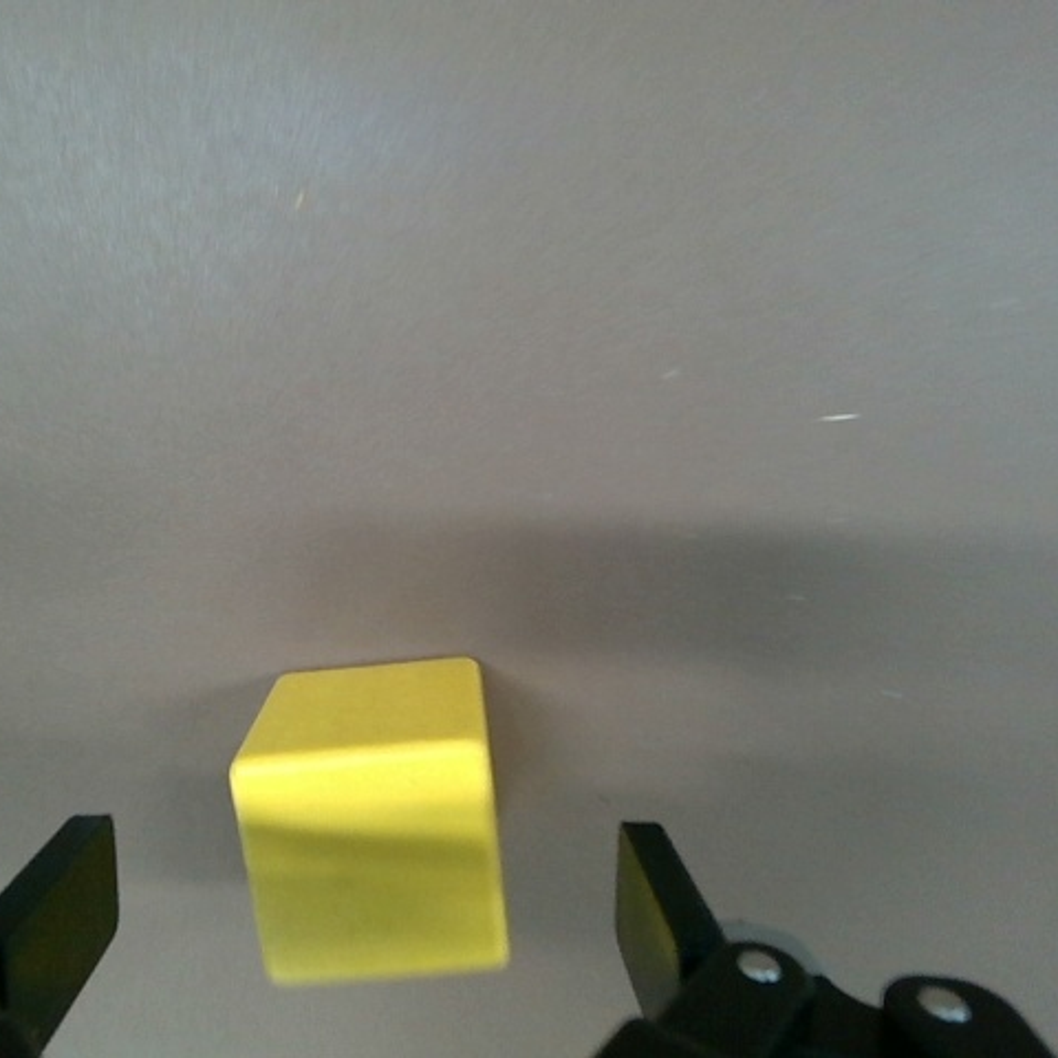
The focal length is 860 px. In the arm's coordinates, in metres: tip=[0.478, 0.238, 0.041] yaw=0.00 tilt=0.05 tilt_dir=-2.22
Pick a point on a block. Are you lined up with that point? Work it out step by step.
Block: at (375, 823)
Spot straight below the gripper: (374, 843)
Error right in the picture: about 0.001 m
Error up in the picture: about 0.009 m
Picture right, in the arm's axes = (cos(yaw), sin(yaw)) = (cos(0.00), sin(0.00)) = (1.000, 0.000)
Picture up, in the arm's axes = (-sin(yaw), cos(yaw)) = (0.000, 1.000)
Move = error right * picture right + error up * picture up = 0.001 * (1.000, 0.000) + 0.009 * (0.000, 1.000) = (0.001, 0.009) m
Goal = tip + move = (0.478, 0.238) + (0.001, 0.009) = (0.479, 0.247) m
Length of the move = sqrt(0.001^2 + 0.009^2) = 0.009 m
Lined up (within 0.02 m)? 0.009 < 0.02, so yes
